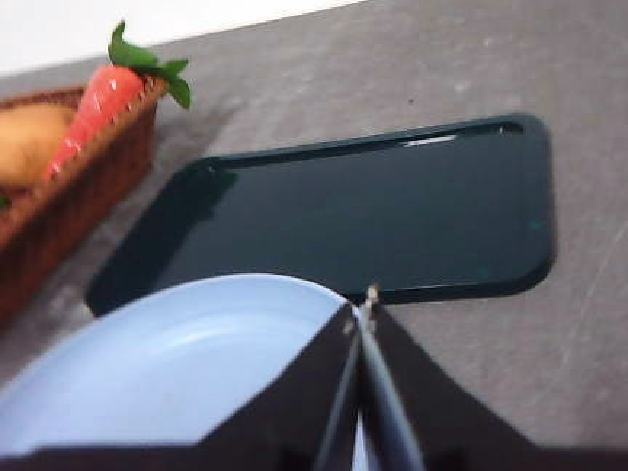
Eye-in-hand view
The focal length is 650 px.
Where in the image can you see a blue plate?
(147, 385)
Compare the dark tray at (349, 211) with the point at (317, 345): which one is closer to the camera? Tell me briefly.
The point at (317, 345) is in front.
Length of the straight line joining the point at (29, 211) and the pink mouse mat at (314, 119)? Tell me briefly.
I'd need a view that shows the pink mouse mat, and this one doesn't.
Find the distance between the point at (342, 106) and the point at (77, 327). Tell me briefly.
Straight line: 0.254 metres.
